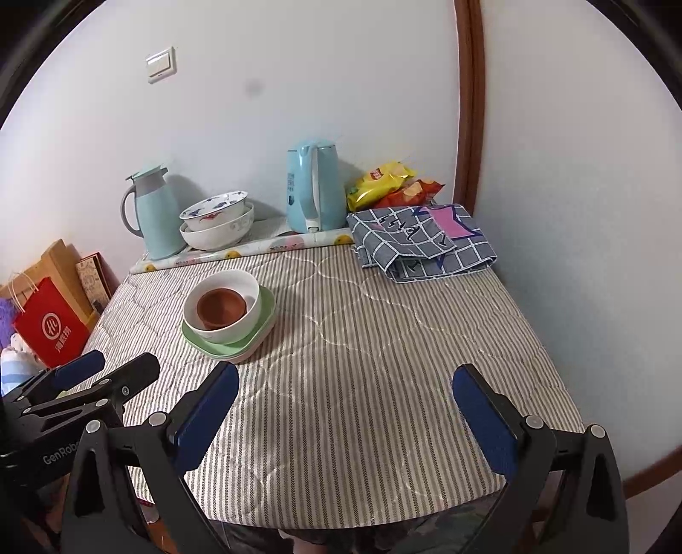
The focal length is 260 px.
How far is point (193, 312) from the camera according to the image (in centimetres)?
33.8

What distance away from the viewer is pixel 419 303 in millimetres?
424

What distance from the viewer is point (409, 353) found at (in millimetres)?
352

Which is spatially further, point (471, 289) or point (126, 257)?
point (126, 257)

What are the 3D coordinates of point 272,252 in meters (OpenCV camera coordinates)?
(-0.159, -0.082, 0.550)

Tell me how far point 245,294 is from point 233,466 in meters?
0.246

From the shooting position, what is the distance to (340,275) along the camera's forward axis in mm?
488

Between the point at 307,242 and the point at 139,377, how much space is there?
462 millimetres

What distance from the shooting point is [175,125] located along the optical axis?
0.487 m

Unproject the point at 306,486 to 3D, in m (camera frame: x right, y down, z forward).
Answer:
(-0.043, 0.211, 0.223)

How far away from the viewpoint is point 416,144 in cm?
62.5

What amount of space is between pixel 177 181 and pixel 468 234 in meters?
0.762

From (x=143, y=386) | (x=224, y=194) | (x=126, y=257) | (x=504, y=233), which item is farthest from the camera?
(x=126, y=257)

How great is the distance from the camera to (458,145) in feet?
2.060

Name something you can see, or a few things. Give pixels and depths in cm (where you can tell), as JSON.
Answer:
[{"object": "table", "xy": [384, 384], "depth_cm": 31.7}, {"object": "light switch", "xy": [161, 65]}]

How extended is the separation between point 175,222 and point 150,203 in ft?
0.305

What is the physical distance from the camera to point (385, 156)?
0.641 metres

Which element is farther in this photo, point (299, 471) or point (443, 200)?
point (443, 200)
